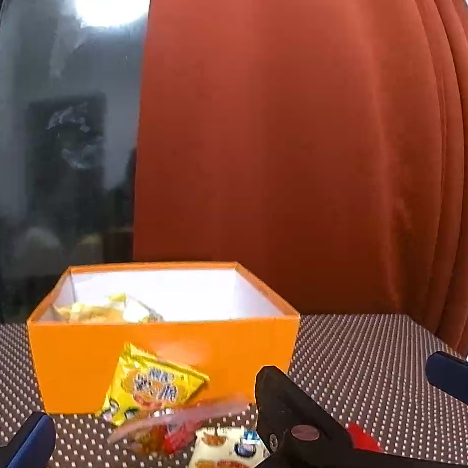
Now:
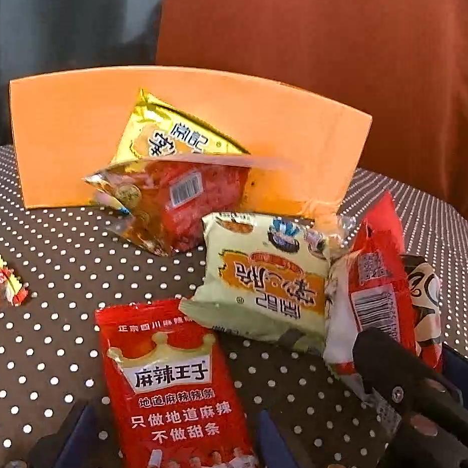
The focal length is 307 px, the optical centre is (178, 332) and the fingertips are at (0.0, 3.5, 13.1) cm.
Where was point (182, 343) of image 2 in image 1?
out of view
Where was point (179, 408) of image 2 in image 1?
out of view
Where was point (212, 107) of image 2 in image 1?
[176, 348]
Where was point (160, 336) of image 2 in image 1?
out of view
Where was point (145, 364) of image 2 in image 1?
out of view
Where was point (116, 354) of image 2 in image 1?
out of view
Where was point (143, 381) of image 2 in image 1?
out of view
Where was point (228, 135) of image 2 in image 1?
[189, 369]
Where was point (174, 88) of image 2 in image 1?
[149, 335]
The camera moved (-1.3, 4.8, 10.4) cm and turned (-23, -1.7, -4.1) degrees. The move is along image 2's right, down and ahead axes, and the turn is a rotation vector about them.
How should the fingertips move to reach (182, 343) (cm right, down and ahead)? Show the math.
In image 1: out of view, so can't triangulate
Depth by eye ≈ 12.4 cm
Right of the camera = (x − centre x) × depth ÷ focal length = (182 − 178) × 12.4 ÷ 307 = 0.2 cm
Down from the camera = (y − centre y) × depth ÷ focal length = (343 − 332) × 12.4 ÷ 307 = 0.4 cm
From the fingertips = (right, down, depth) − fingertips = (0.2, 0.4, 12.4) − (0.0, 3.5, 13.1) = (0.2, -3.1, -0.7) cm
Would closing now pinch that exact spot? no
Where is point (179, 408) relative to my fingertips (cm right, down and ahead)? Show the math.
In image 1: out of view, so can't triangulate
Depth by eye ≈ 10.8 cm
Right of the camera = (x − centre x) × depth ÷ focal length = (179 − 178) × 10.8 ÷ 307 = 0.0 cm
Down from the camera = (y − centre y) × depth ÷ focal length = (408 − 332) × 10.8 ÷ 307 = 2.7 cm
From the fingertips = (right, down, depth) − fingertips = (0.0, 2.7, 10.8) − (0.0, 3.5, 13.1) = (0.0, -0.8, -2.3) cm
Would closing now pinch that exact spot? maybe
